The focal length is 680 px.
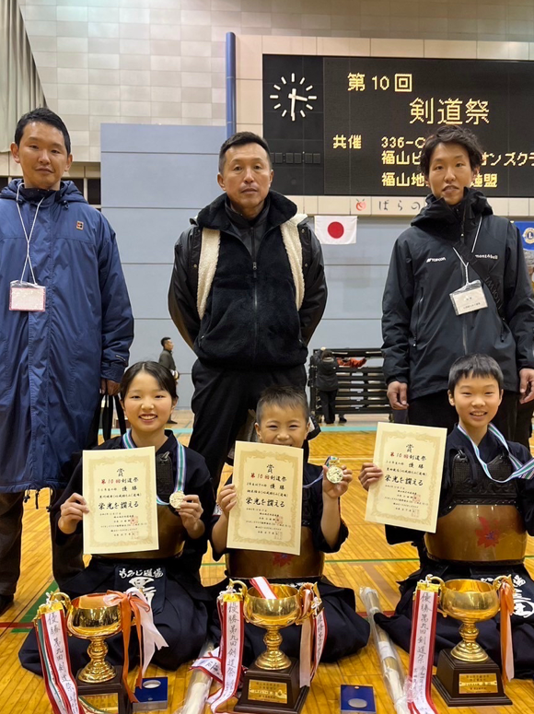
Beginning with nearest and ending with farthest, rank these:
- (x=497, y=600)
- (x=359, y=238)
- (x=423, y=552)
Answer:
(x=497, y=600) → (x=423, y=552) → (x=359, y=238)

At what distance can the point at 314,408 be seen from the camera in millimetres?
10278

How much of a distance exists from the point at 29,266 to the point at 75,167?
10.7 meters

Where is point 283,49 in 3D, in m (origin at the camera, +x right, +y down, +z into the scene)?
(0.26, -4.90, 10.98)

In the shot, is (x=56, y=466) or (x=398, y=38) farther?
(x=398, y=38)

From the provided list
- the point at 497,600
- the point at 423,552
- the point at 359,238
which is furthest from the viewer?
the point at 359,238

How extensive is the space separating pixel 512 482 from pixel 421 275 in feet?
2.78

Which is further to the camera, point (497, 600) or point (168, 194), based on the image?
point (168, 194)

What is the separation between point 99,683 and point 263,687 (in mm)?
431

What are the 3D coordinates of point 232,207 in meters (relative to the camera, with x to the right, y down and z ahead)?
(-0.13, -0.54, 2.50)

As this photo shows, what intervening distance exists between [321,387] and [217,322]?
296 inches

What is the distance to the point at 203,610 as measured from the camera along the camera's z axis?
2.21 metres

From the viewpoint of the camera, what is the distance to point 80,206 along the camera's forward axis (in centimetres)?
258

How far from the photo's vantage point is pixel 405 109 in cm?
1077

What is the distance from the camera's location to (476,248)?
255cm

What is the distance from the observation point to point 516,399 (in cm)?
253

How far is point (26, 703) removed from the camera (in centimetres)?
185

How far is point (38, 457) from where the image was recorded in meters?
2.35

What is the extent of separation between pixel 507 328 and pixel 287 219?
92 cm

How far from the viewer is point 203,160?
11.8 m

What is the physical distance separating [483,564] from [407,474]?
1.38ft

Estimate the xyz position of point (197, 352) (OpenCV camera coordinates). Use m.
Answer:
(-0.25, -0.02, 2.47)
